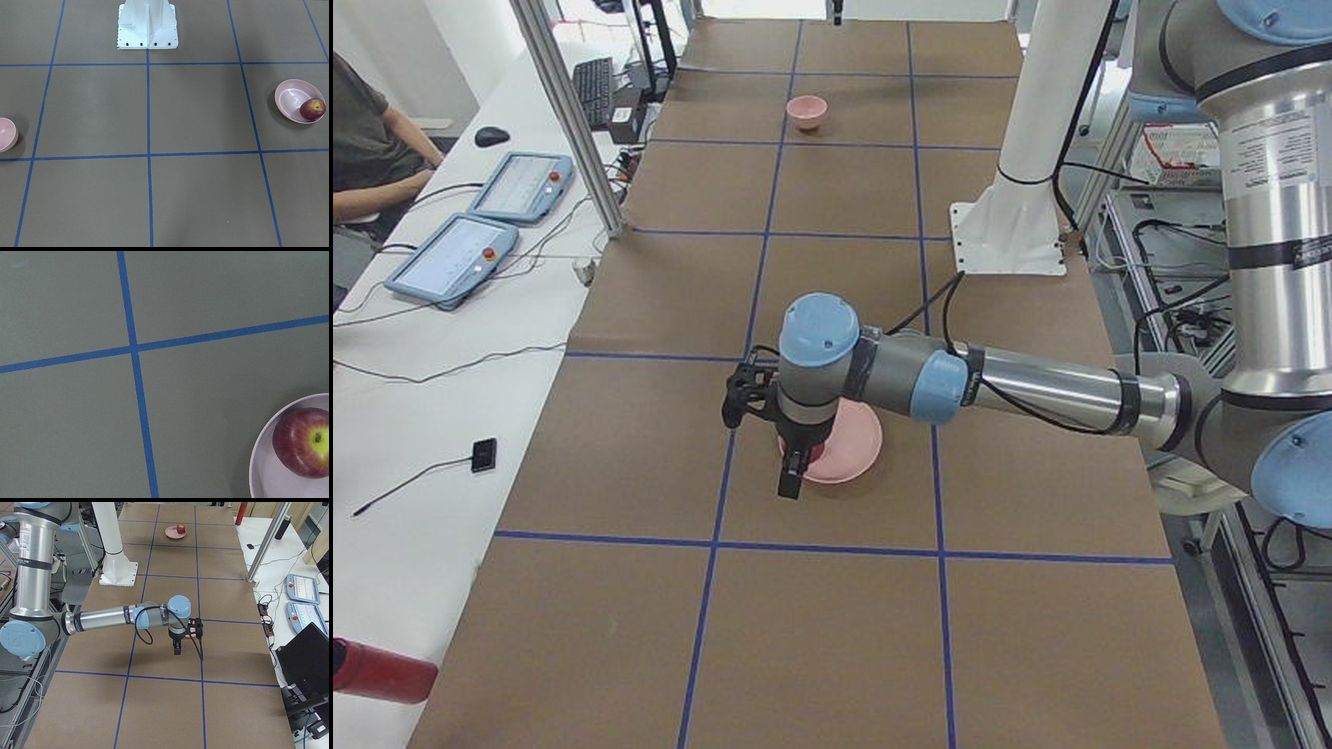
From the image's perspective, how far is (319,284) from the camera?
1.380 feet

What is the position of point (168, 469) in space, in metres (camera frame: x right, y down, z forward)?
(0.006, 0.122, 0.399)

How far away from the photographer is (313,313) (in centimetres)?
41.6

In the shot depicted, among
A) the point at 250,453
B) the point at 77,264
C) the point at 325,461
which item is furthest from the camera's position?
the point at 77,264

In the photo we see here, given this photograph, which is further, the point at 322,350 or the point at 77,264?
the point at 77,264

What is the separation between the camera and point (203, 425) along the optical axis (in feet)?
1.326

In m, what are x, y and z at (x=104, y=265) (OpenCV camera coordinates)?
(-0.083, -0.152, 0.436)

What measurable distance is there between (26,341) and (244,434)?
31.7cm

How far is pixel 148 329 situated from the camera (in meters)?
0.423

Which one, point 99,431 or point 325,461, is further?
point 99,431

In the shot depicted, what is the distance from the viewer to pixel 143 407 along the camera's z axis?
41.0 centimetres

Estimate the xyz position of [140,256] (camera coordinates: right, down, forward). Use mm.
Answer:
(-34, -165, 436)

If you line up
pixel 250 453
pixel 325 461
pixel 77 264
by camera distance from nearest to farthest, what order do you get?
pixel 325 461
pixel 250 453
pixel 77 264

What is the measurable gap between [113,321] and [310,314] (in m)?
0.265

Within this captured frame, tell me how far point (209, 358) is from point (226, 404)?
0.211 ft

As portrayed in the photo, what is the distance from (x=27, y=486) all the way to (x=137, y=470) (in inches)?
5.70

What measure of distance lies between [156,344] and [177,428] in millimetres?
115

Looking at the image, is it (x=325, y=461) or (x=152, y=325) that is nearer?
(x=325, y=461)

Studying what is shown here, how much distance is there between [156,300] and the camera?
42.7cm

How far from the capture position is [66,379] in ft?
1.374

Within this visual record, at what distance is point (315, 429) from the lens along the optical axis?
329 millimetres

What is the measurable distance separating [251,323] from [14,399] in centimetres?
33.3

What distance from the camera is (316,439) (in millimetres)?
328
